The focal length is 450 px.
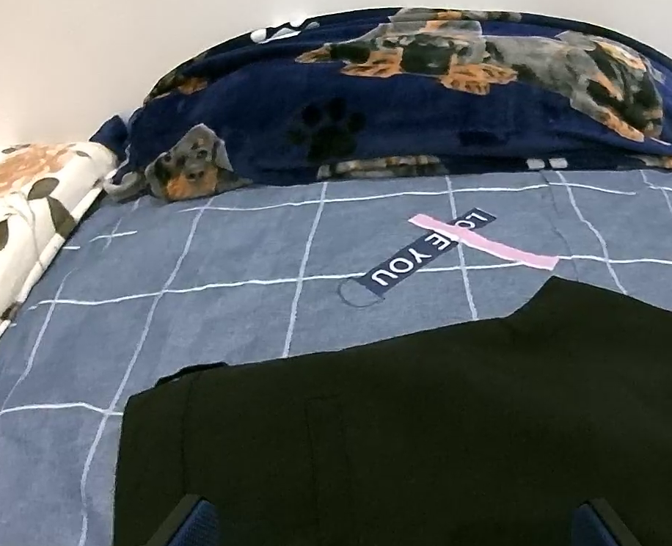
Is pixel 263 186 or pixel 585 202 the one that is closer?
pixel 585 202

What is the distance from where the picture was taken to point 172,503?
184mm

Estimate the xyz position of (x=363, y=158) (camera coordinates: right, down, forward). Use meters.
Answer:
(0.026, -0.119, 0.459)

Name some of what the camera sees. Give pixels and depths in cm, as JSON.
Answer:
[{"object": "blue checked bed sheet", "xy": [245, 257], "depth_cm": 38.6}, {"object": "navy dog-print blanket", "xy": [428, 96], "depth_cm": 43.0}]

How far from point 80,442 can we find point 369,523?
20.3 cm

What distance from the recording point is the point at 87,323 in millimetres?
353

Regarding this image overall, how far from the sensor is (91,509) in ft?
0.692

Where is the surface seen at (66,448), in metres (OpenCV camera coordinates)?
(-0.186, 0.104, 0.248)

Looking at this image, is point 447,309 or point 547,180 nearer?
point 447,309

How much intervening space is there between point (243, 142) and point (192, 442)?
343 mm

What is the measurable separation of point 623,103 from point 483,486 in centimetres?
46.0

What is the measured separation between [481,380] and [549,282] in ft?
0.339

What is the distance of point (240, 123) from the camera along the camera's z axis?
1.526ft

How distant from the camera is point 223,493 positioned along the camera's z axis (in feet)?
0.612

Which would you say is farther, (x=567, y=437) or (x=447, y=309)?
(x=447, y=309)

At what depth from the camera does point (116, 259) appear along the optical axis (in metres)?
0.427

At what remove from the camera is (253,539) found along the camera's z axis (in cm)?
17.1

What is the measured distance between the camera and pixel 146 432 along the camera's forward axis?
21.2 centimetres
